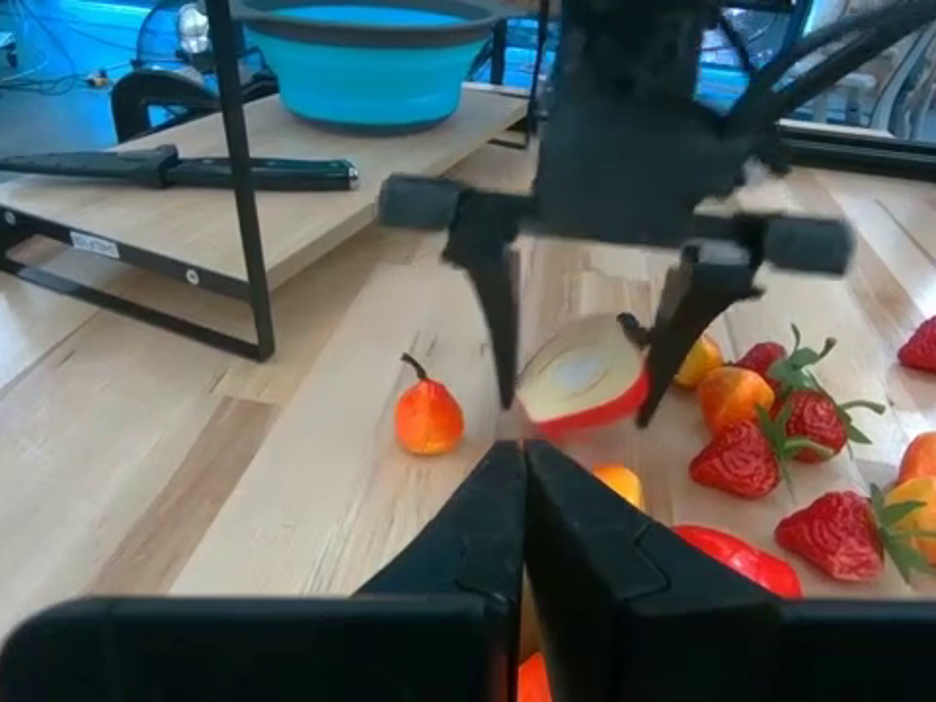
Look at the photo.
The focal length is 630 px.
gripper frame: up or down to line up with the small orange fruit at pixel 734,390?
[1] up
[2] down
[2]
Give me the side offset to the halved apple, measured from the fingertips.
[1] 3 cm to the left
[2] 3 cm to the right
[2]
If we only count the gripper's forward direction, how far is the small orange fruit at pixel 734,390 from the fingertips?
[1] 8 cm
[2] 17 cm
[2]
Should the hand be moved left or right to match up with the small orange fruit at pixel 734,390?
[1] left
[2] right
[2]
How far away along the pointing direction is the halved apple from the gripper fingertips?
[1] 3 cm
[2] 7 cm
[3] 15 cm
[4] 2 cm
[3]
